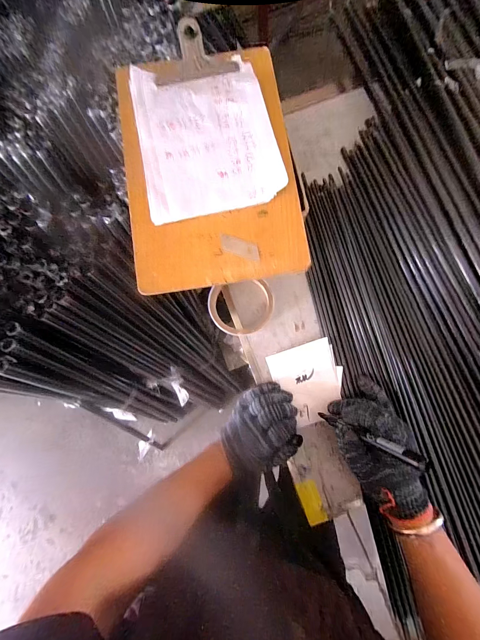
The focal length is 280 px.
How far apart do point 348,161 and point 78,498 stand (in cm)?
152.7

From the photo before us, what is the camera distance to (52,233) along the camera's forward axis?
0.51 meters

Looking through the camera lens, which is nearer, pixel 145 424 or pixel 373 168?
pixel 373 168

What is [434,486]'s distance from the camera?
1.153ft

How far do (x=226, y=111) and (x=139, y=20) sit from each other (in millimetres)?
291

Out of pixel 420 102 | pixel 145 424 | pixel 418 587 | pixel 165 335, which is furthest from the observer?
pixel 145 424

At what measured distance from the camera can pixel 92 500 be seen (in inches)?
46.74

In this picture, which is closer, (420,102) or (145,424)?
(420,102)

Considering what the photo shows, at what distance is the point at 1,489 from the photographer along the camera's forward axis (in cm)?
118.5

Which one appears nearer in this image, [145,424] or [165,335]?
[165,335]

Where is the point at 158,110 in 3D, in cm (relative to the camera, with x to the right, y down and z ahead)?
(-9.4, -24.4, 32.4)

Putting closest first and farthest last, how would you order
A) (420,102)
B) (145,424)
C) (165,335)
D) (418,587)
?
(418,587)
(420,102)
(165,335)
(145,424)

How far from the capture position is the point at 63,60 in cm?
45.0

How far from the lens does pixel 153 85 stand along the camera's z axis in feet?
1.09

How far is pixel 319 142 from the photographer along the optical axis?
1.453ft

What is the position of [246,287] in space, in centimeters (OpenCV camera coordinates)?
(0.9, -4.9, 41.5)

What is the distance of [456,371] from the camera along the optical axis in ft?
1.26

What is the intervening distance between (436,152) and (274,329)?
345 mm

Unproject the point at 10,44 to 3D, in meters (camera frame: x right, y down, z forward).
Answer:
(-0.359, -0.431, 0.435)

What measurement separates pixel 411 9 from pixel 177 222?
1.673ft

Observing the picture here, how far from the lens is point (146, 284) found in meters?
0.31

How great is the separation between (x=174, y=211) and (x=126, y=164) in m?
0.09

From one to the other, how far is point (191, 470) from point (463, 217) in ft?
1.68
